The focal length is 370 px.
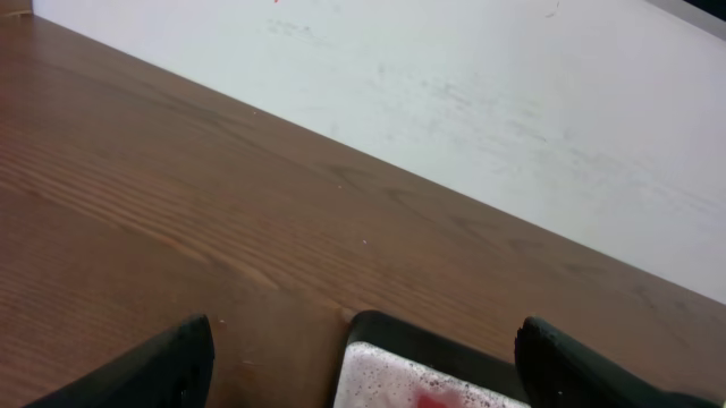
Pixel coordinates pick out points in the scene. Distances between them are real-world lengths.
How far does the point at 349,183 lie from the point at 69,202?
0.305 metres

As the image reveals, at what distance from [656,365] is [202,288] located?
1.746 ft

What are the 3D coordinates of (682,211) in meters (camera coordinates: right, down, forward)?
(0.546, 0.011, 0.625)

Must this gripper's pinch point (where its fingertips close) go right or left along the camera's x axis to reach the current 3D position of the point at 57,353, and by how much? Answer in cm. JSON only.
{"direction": "left", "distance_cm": 17.5}

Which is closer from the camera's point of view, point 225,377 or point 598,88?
point 225,377

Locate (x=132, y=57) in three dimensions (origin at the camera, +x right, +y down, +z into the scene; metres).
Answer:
(-0.350, -0.223, 0.549)

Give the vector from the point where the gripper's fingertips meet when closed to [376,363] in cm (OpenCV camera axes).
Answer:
(1.0, 8.5, 18.1)

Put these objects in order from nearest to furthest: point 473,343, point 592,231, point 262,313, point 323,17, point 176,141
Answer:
point 262,313, point 473,343, point 176,141, point 323,17, point 592,231

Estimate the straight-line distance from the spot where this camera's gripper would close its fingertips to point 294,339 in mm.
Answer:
202

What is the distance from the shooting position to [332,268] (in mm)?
359

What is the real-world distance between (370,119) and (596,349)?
1.407ft

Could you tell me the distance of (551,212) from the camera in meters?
0.642

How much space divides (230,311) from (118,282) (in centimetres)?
8.0

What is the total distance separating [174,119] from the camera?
0.458 meters

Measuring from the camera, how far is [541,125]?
0.565 m

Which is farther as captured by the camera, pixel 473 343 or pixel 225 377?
pixel 473 343

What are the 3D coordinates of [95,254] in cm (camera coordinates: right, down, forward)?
(-19.8, 3.6, 26.8)

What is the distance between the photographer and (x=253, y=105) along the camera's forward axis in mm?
583

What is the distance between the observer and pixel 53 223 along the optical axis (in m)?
0.274

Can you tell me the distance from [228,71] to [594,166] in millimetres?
599

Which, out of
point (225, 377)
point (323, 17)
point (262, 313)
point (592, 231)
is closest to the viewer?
point (225, 377)

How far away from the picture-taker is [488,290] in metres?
0.434

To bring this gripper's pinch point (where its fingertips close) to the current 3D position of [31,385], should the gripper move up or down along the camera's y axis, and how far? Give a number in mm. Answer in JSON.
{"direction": "down", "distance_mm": 62}

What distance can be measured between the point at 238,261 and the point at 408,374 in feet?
0.552

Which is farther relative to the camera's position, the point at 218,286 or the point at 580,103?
the point at 580,103

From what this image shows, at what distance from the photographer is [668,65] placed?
1.678 ft

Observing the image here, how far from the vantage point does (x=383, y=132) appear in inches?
23.17
